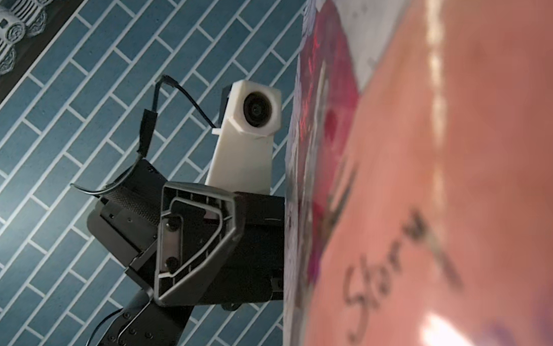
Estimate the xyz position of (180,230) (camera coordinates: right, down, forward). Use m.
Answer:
(-0.049, 0.029, 0.178)

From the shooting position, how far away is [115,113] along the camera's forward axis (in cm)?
64.4

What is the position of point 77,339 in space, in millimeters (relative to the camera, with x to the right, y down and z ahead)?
(-367, 290, 627)

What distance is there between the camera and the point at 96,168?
2.091 feet

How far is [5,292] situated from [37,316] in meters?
0.065

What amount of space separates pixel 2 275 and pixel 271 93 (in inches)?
25.89

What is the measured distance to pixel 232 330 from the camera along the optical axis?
65.7 cm

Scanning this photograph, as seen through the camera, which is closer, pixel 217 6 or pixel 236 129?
pixel 236 129

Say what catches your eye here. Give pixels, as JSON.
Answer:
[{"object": "glossy cover", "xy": [537, 210]}]

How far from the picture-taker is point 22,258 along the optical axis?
24.44 inches

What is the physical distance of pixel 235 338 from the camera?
657 millimetres

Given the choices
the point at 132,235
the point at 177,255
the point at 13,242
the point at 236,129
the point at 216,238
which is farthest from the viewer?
the point at 13,242

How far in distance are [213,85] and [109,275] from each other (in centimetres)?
38.1

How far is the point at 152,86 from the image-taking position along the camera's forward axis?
2.140 ft

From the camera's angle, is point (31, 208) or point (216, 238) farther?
point (31, 208)

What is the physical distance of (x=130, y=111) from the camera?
0.647 meters

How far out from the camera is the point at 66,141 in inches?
24.93

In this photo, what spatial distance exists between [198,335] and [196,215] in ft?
1.833
